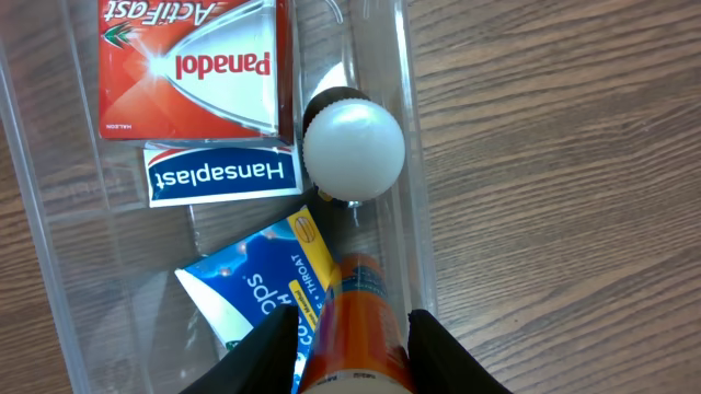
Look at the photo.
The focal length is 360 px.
the white cap near (x=354, y=137) physical width = 2.9 centimeters
